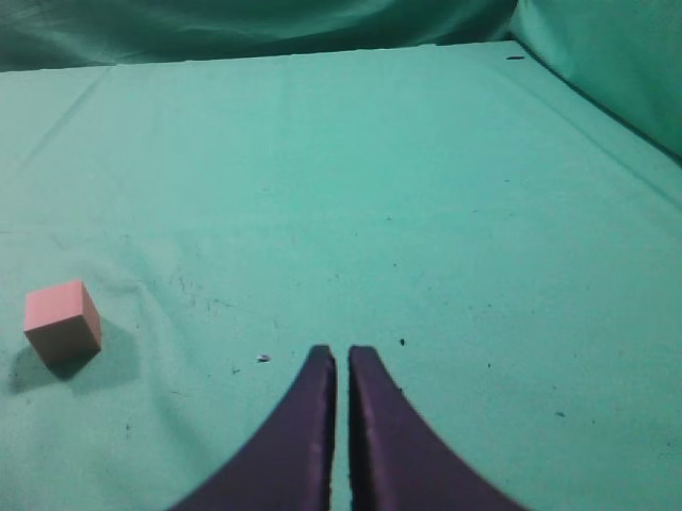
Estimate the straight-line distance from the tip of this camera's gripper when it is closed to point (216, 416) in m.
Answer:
0.16

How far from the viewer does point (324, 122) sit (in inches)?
19.74

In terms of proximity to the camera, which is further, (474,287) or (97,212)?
(97,212)

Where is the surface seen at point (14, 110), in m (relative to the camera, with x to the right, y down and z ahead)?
(-0.360, -0.138, 0.577)

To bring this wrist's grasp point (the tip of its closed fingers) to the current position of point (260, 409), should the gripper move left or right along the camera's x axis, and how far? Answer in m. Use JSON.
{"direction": "left", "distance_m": 0.040}

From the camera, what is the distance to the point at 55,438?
255mm

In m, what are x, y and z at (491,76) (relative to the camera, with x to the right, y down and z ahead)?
(0.158, -0.171, 0.560)

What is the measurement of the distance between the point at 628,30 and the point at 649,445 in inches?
14.38

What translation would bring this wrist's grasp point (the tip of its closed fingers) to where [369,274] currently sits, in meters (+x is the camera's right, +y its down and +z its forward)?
(0.018, -0.001, 0.210)

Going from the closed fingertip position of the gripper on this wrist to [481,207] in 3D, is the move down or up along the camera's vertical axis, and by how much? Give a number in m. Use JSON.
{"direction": "up", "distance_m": 0.047}

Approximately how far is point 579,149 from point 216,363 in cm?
33.1

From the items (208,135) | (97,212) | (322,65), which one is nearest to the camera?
(97,212)

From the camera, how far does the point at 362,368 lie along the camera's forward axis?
101mm

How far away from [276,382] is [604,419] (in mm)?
158

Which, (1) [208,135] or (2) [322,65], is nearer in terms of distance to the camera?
(1) [208,135]

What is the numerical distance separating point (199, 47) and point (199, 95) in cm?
14.0

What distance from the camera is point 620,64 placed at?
0.47m

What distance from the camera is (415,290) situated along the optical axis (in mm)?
317

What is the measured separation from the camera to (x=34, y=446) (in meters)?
0.25

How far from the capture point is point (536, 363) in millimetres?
270

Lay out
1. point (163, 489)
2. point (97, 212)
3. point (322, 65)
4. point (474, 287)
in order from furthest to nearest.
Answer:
point (322, 65), point (97, 212), point (474, 287), point (163, 489)

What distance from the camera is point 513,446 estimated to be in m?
0.24

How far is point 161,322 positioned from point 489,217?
0.23 metres

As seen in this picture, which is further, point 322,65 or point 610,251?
point 322,65

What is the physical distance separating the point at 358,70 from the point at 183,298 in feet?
1.23

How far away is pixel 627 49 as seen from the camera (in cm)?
45.7

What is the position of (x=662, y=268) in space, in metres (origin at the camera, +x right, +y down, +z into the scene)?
(0.192, 0.020, 0.318)
